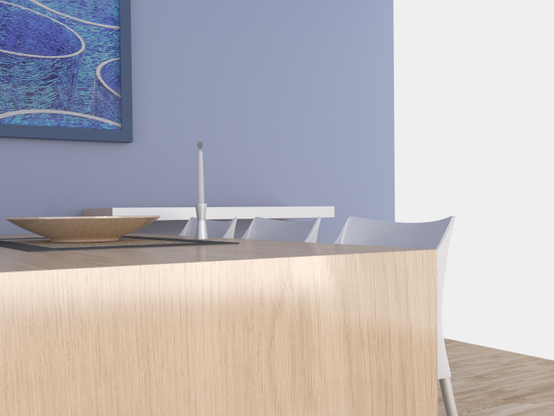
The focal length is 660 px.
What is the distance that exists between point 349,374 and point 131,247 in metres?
0.68

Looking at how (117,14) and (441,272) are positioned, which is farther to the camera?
(117,14)

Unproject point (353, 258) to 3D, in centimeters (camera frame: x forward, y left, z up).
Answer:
(140, -16, -11)

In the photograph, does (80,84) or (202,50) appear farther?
(202,50)

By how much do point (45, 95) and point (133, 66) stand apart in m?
0.54

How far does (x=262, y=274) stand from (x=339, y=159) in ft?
10.3

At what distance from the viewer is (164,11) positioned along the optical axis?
12.1 feet

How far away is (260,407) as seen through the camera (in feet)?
4.17

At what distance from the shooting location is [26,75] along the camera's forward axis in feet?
10.6

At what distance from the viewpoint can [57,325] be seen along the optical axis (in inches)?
41.8

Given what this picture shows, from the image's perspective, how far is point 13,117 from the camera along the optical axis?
318cm

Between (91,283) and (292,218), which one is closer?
(91,283)

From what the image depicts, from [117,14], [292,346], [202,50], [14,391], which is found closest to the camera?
[14,391]

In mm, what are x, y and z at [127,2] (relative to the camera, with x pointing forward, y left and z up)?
(3507, 792, 1086)

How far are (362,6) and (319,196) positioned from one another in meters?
1.31

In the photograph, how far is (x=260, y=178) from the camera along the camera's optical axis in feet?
13.2

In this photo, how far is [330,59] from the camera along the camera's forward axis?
4.33 metres

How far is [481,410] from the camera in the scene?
2.70m

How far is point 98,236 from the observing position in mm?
2050

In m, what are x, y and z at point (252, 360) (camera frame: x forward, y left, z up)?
(1.26, 0.05, -0.29)

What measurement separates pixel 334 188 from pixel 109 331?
3312 millimetres

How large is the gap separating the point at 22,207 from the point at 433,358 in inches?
94.7

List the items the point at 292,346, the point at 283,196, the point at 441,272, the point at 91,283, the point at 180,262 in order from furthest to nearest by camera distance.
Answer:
the point at 283,196 → the point at 441,272 → the point at 292,346 → the point at 180,262 → the point at 91,283
